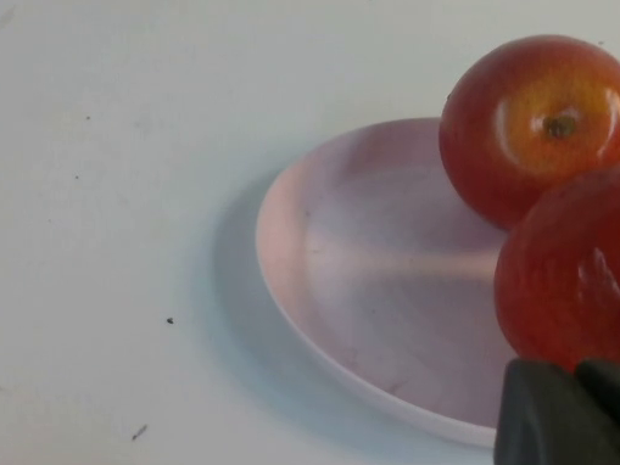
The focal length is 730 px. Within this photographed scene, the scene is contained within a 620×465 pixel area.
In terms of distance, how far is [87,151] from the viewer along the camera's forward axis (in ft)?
1.198

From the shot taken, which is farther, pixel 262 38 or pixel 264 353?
pixel 262 38

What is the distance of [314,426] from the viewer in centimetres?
24.6

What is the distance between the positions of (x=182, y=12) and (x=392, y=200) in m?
0.236

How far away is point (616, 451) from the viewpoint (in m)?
0.083

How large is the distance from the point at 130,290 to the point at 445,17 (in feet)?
1.020

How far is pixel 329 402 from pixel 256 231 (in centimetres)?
9.6

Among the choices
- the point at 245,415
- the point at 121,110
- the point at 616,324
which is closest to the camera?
the point at 616,324

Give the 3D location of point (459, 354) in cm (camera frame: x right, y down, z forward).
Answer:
(5.5, 4.5, 27.2)

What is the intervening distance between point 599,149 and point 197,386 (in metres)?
0.167

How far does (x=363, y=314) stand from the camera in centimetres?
28.5

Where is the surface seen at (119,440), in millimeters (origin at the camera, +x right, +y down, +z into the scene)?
(-62, 68, 238)

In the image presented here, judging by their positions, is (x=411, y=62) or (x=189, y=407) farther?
(x=411, y=62)

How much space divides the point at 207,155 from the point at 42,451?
6.92 inches

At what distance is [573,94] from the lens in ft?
0.901

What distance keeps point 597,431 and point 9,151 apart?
33.7 cm

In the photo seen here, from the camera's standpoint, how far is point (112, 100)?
1.326ft

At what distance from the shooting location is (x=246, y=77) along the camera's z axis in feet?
1.406

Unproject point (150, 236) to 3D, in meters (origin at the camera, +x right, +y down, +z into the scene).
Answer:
(-0.069, 0.002, 0.317)

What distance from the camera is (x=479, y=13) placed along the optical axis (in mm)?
506

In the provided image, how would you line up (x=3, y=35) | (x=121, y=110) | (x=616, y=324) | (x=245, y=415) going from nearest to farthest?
(x=616, y=324), (x=245, y=415), (x=121, y=110), (x=3, y=35)

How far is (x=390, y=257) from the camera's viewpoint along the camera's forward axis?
31.1 centimetres

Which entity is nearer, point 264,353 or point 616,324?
point 616,324
